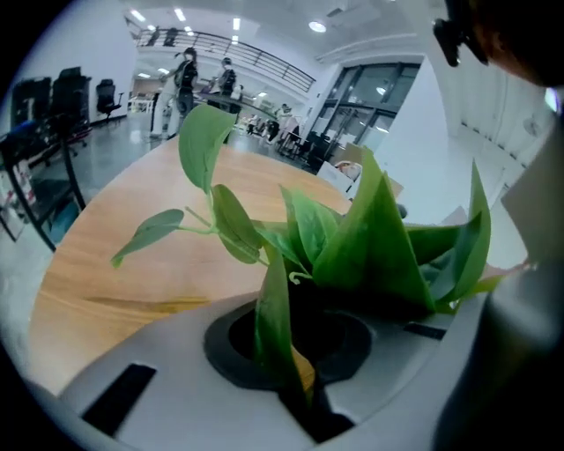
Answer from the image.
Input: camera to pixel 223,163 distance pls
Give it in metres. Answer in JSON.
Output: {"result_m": 0.42}
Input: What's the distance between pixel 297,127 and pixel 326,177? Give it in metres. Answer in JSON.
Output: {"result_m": 2.94}
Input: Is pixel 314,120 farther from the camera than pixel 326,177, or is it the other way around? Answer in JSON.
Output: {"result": "pixel 314,120"}
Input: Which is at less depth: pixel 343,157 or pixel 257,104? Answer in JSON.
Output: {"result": "pixel 257,104"}
